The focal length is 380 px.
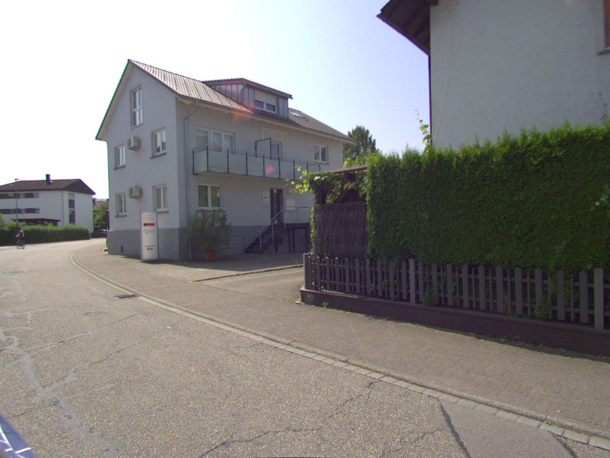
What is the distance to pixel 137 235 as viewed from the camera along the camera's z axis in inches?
796

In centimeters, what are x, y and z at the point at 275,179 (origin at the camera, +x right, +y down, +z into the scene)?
(-170, -267, 2126)

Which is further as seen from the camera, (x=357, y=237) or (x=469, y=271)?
(x=357, y=237)

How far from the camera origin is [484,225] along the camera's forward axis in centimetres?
517

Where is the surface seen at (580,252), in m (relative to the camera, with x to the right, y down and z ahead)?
(3.17, 0.27, 4.48)

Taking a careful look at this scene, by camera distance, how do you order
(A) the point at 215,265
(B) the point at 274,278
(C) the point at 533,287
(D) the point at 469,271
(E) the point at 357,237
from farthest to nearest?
1. (A) the point at 215,265
2. (B) the point at 274,278
3. (E) the point at 357,237
4. (D) the point at 469,271
5. (C) the point at 533,287

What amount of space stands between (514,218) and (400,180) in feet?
5.54

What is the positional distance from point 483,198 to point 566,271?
126cm

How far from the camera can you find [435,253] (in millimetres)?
5638

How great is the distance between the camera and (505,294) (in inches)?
201

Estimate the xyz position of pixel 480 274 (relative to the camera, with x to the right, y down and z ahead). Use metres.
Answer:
(2.46, 0.62, 5.44)

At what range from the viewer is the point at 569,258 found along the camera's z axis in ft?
14.8

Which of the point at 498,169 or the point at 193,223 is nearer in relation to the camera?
the point at 498,169

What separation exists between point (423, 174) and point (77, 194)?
8406cm

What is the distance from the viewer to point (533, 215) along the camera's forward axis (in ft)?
15.7

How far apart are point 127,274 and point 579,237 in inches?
521

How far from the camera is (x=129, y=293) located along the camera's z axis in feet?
32.3

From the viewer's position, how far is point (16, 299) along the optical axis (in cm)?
886

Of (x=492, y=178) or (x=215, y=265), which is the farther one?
(x=215, y=265)

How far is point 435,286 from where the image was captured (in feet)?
18.7

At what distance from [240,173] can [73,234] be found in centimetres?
5069

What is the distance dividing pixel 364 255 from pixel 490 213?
7.27ft

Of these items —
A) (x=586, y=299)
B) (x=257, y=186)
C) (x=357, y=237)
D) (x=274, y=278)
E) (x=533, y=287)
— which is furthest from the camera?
(x=257, y=186)
